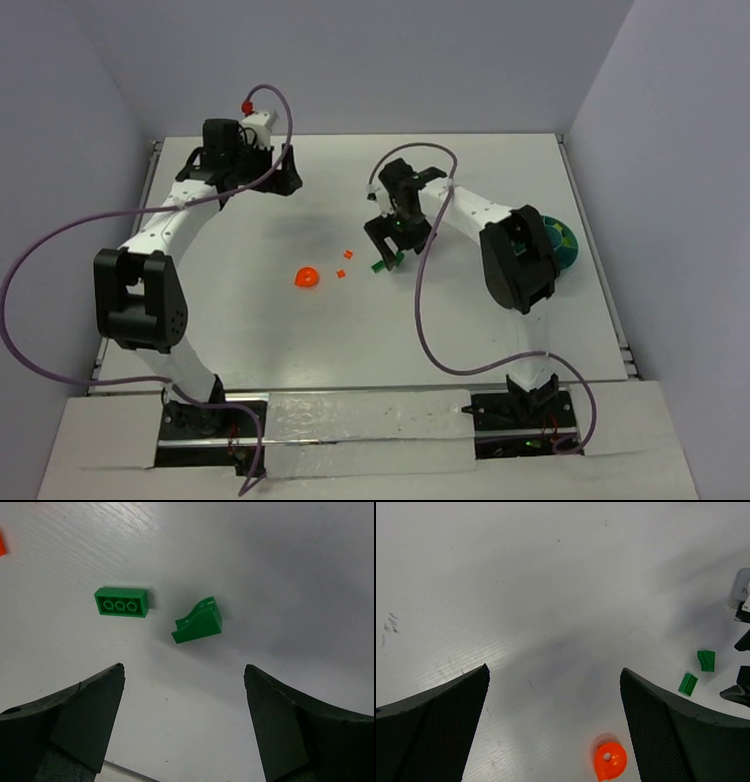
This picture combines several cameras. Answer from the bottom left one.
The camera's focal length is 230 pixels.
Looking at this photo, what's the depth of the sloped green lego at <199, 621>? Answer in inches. 5.6 inches
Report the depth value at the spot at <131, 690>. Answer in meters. 0.221 meters
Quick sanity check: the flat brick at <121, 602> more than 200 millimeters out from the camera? No
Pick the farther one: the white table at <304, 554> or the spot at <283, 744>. The white table at <304, 554>
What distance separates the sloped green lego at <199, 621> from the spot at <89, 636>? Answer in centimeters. 9.5 centimeters
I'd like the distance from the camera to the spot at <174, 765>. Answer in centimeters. 31.7 centimeters
